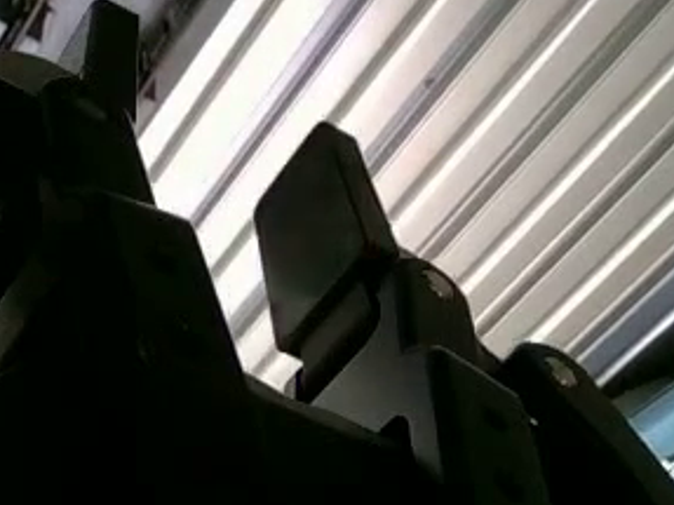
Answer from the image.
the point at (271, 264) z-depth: 145 millimetres
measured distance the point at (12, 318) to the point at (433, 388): 43 millimetres
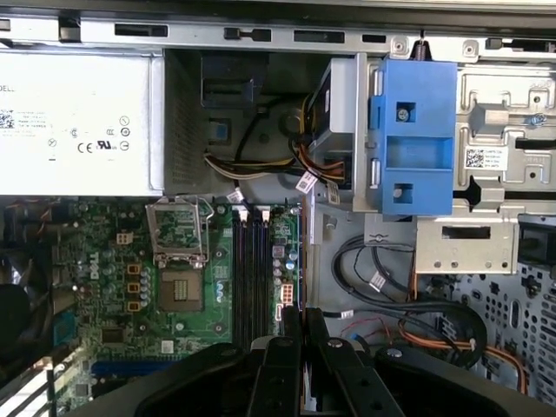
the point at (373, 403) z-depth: 78 millimetres
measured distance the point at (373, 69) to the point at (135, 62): 130 millimetres
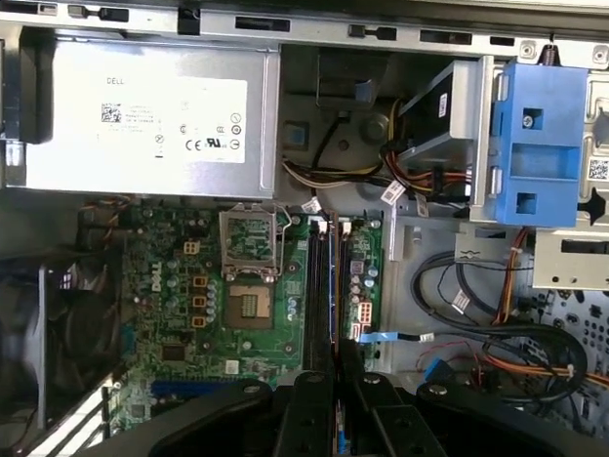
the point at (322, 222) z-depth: 332 millimetres
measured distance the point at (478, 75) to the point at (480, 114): 21 millimetres
